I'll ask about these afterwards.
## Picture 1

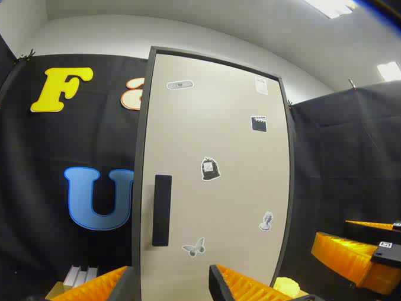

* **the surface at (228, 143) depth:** 41.8 cm
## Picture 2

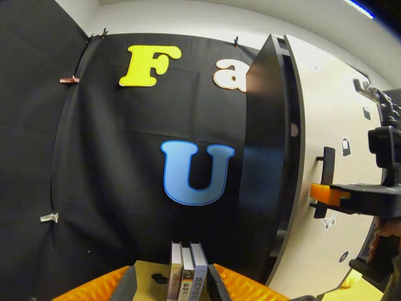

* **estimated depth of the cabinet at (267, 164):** 45.5 cm
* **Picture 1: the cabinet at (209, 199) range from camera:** 37.5 cm
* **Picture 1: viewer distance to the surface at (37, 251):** 48.1 cm
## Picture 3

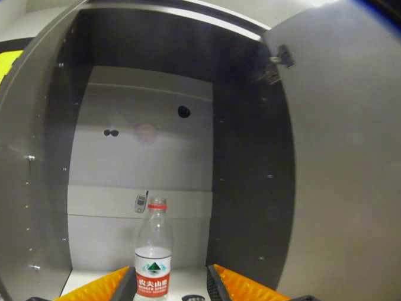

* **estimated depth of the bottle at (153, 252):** 24.9 cm
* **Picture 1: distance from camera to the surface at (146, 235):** 31.9 cm
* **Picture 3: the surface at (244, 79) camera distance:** 39.5 cm
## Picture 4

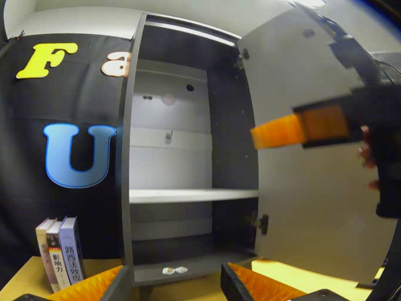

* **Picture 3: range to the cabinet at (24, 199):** 14.4 cm
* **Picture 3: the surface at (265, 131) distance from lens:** 32.5 cm
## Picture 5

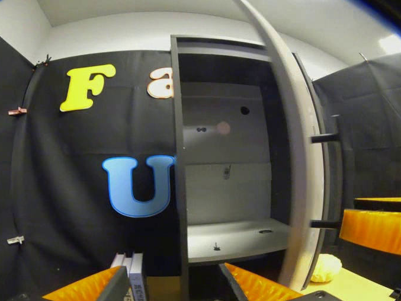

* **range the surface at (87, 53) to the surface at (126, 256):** 123.5 cm
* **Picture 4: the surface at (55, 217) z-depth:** 52.8 cm
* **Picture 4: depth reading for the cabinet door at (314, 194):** 34.5 cm
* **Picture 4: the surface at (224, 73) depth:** 70.1 cm
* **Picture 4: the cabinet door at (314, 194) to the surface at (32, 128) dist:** 97.7 cm
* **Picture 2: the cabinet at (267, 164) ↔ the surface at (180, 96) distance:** 56.3 cm
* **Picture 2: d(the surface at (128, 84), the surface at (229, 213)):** 82.7 cm
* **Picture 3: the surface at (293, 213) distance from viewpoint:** 23.7 cm
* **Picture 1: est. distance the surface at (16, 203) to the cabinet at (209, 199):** 83.2 cm
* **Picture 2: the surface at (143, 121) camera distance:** 79.8 cm
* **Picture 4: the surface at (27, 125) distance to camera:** 54.3 cm
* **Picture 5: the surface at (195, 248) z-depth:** 40.0 cm
